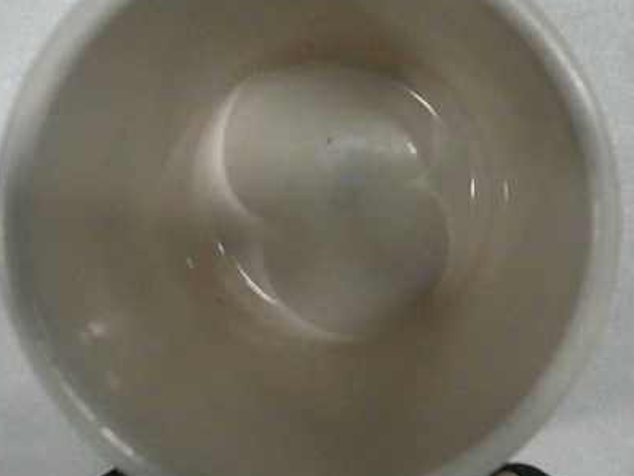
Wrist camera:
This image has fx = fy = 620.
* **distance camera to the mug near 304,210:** 17.4 cm
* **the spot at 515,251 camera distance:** 17.3 cm
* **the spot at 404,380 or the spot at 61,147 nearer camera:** The spot at 61,147
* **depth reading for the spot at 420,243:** 17.3 cm
